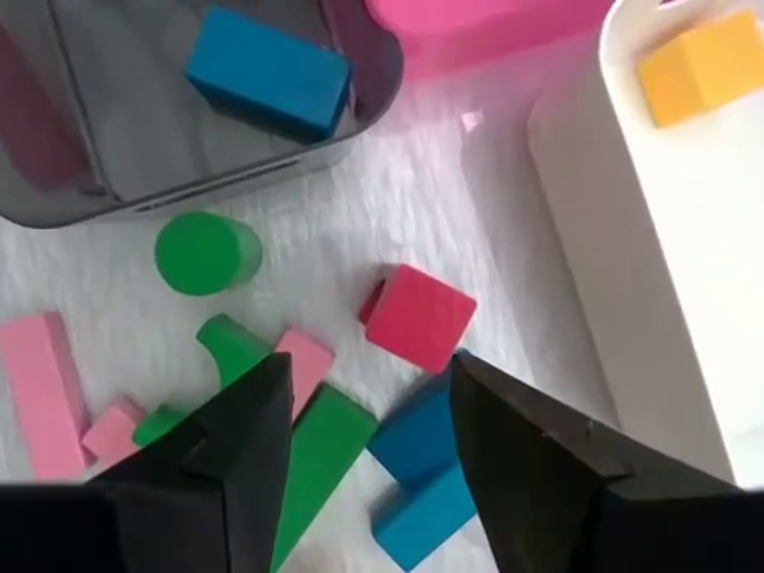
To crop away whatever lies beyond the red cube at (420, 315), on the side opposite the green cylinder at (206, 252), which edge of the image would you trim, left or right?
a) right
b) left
a) right
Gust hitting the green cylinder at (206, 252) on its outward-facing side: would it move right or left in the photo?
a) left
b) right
b) right
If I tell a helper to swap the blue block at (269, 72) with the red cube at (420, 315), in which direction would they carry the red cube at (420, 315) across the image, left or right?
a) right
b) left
b) left
